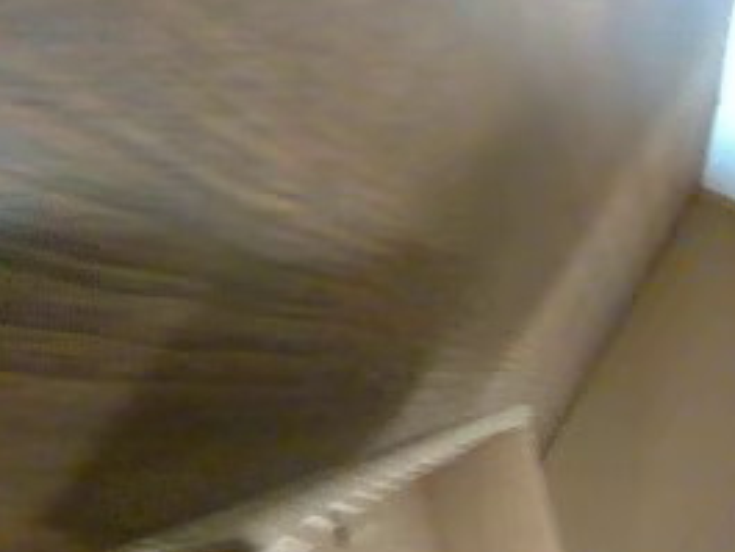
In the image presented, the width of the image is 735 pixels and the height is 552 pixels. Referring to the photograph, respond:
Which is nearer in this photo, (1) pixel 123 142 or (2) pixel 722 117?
(1) pixel 123 142

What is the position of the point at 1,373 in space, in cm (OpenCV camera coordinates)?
(-4.7, 1.3, 11.2)

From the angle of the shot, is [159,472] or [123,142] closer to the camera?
[123,142]

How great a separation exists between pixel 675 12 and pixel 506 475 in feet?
0.649

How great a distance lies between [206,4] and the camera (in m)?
0.115

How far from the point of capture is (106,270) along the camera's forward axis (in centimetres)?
12.2

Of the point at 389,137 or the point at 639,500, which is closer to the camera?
the point at 389,137

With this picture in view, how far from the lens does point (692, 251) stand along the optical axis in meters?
0.979

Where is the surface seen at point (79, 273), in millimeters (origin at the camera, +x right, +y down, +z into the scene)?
(-38, 0, 117)

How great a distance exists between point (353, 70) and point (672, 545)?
0.901 m

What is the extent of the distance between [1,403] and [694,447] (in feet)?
3.060

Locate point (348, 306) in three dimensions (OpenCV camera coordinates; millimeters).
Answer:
(-5, 7, 211)

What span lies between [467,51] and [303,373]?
7.9 centimetres

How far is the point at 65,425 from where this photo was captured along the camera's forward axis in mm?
130

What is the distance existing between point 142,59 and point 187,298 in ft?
0.152

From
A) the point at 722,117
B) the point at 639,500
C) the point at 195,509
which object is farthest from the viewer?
the point at 639,500

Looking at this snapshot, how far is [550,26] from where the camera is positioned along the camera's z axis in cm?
24.1

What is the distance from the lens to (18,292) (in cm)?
10.8

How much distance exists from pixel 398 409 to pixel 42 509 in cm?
17.4

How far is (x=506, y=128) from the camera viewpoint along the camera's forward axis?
0.252 m

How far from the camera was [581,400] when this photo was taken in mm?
981

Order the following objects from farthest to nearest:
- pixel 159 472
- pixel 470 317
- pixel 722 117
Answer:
pixel 722 117, pixel 470 317, pixel 159 472

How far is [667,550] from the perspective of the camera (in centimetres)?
94.3
